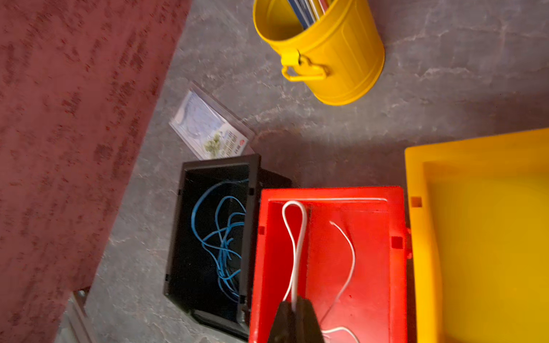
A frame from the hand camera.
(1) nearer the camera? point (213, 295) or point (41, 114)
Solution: Point (213, 295).
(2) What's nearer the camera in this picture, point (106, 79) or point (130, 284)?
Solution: Point (130, 284).
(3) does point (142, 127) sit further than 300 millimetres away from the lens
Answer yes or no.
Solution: Yes.
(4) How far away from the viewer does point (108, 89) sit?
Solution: About 539 millimetres.
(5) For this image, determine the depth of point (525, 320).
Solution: About 160 millimetres.
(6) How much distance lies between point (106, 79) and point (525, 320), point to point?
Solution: About 700 millimetres.
